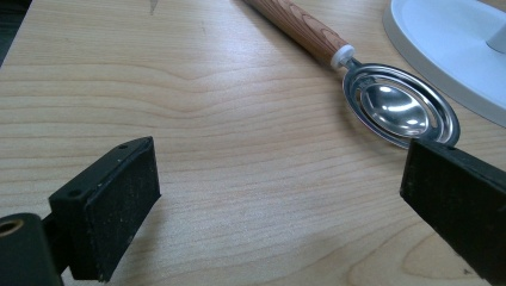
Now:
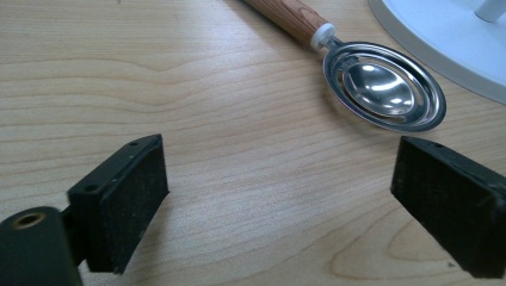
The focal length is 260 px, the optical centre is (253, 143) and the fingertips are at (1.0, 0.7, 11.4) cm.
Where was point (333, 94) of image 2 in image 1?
[352, 111]
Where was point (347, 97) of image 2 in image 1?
[365, 115]
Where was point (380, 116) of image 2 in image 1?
[395, 135]
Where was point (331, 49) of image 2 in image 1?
[350, 69]
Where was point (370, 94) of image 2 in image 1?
[386, 114]
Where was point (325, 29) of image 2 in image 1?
[345, 50]
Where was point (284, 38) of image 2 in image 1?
[304, 56]
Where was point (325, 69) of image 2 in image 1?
[344, 87]
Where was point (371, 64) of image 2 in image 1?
[388, 86]
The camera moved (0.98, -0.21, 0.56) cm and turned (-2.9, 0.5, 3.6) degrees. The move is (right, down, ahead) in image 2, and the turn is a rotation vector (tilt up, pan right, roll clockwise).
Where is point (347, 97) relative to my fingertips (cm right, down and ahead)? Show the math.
Match in image 1: (365, 115)
Lens distortion: small
With the camera's turn undone = (365, 115) rotated by (2.9, -0.5, -3.6) degrees = (361, 95)
Parallax in x = 361 - 347 = 14 px
Pixels from centre = 361 - 253 = 108 px
Depth = (focal length * move right - pixels from centre * move ahead) / parallax = (260 * 0.98 - 108 * 0.56) / 14 = (254.8 - 60.48) / 14 = 194.32 / 14 = 13.9 cm
Right of the camera = (x - centre x) * depth / focal length = (347 - 253) * 13.9 / 260 = 5.0 cm
Down from the camera = (y - centre y) * depth / focal length = (97 - 143) * 13.9 / 260 = -2.5 cm
From the fingertips = (right, down, depth) - fingertips = (5.0, -2.5, 13.9) - (1.0, 0.7, 11.4) = (4.0, -3.2, 2.5) cm
Between the fingers? no
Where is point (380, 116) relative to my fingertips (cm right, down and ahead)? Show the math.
Match in image 1: (395, 135)
Lens distortion: small, but there's too little parallax to triangulate reliably
Estimated depth ~ 14.1 cm
Right of the camera = (x - centre x) * depth / focal length = (380 - 253) * 14.1 / 260 = 6.9 cm
Down from the camera = (y - centre y) * depth / focal length = (116 - 143) * 14.1 / 260 = -1.5 cm
From the fingertips = (right, down, depth) - fingertips = (6.9, -1.5, 14.1) - (1.0, 0.7, 11.4) = (5.9, -2.2, 2.7) cm
Between the fingers? no
